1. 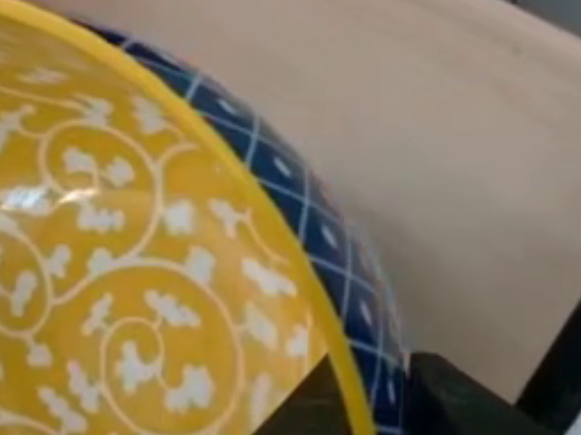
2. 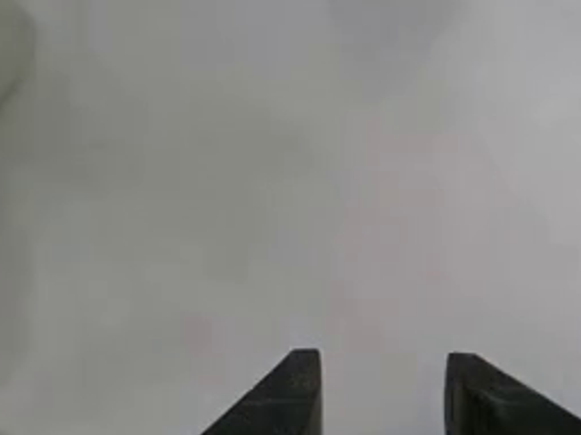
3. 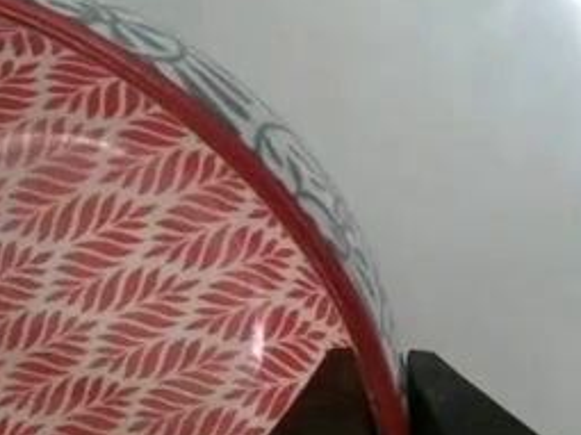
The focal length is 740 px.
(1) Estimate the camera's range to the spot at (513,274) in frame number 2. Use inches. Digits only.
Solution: 14.3
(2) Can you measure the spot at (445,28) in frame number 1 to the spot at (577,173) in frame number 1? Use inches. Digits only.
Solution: 1.9
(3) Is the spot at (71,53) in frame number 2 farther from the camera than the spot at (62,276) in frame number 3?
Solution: Yes.
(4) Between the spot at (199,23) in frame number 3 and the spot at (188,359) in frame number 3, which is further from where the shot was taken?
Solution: spot at (199,23) in frame number 3
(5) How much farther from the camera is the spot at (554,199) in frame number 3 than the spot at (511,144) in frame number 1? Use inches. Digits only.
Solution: 5.2
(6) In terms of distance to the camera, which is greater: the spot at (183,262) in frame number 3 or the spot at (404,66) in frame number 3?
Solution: spot at (404,66) in frame number 3
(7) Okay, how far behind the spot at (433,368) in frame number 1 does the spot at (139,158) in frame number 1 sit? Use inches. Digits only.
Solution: 1.5
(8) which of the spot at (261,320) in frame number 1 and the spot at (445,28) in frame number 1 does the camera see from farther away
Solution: spot at (445,28) in frame number 1
